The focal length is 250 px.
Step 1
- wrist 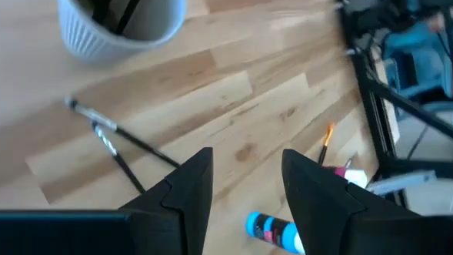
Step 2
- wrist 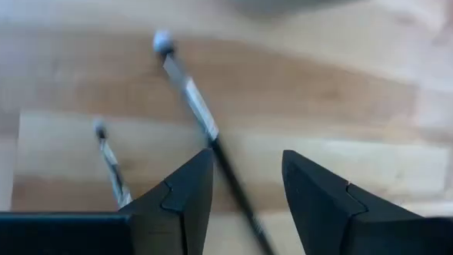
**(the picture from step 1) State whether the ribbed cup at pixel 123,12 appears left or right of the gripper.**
left

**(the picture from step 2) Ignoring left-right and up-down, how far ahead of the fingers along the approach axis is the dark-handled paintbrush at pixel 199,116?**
1.4 cm

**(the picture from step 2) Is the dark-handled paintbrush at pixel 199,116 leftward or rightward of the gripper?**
left

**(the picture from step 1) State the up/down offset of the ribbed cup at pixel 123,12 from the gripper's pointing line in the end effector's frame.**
6.8 cm up

